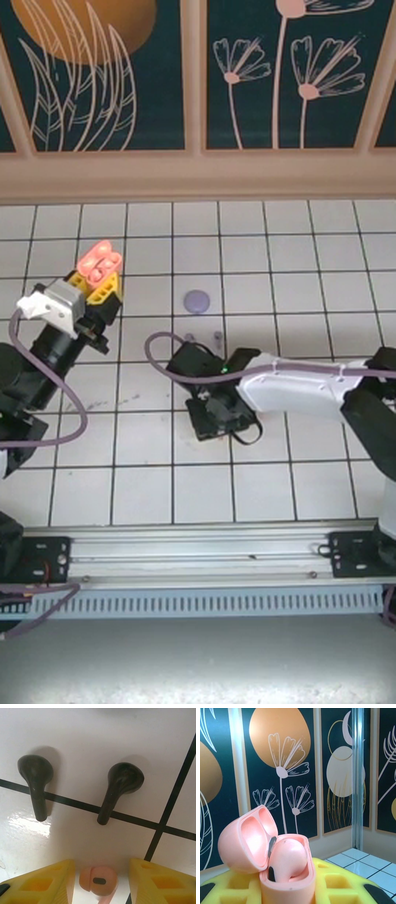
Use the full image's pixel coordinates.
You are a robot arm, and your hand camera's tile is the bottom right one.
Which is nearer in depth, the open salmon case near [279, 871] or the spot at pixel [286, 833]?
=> The open salmon case near [279, 871].
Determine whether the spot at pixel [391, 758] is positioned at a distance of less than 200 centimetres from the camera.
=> Yes.
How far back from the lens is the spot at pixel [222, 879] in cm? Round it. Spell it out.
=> Seven centimetres.
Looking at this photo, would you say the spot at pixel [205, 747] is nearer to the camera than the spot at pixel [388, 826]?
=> Yes.
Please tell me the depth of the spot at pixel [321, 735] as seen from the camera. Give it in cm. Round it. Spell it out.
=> Seventy-two centimetres.
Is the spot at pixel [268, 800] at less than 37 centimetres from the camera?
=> No.
